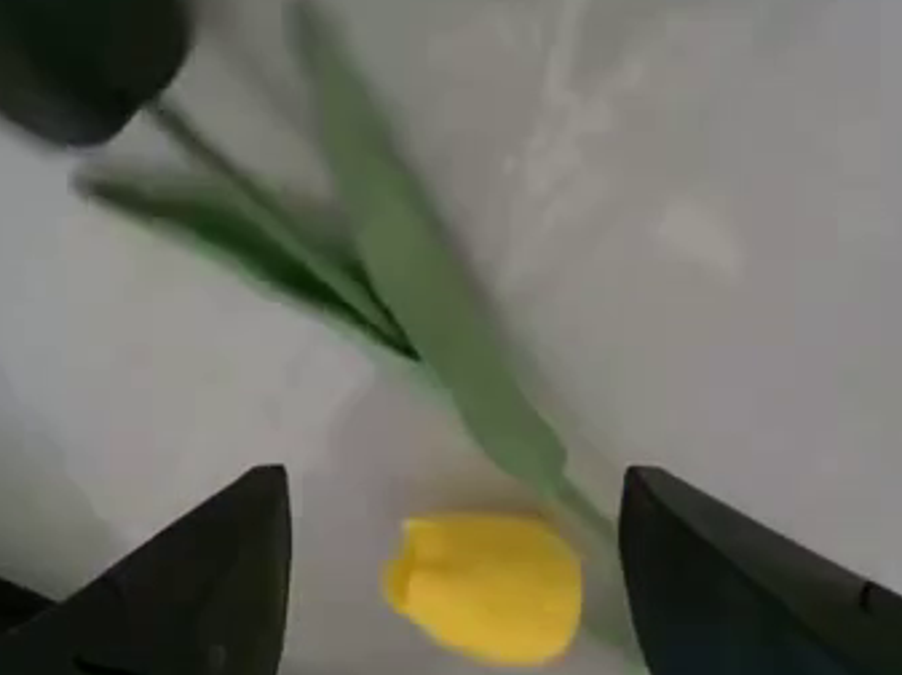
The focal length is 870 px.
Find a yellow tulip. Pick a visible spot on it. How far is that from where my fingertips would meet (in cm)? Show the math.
Where the fingertips would meet: at (462, 508), depth ≈ 10.9 cm
Yellow tulip: at (485, 585), depth ≈ 20.9 cm
Forward = object depth - fingertip depth = 20.9 - 10.9 = 10.0 cm
Right of the fingertips ≈ 1.5 cm
Down from the fingertips ≈ 3.6 cm
Total distance = √(forward² + right² + down²) = √(10.0² + 1.5² + 3.6²) = 10.7 cm
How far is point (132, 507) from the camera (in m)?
0.238
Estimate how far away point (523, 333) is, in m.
0.182
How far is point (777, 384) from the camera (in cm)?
18.2
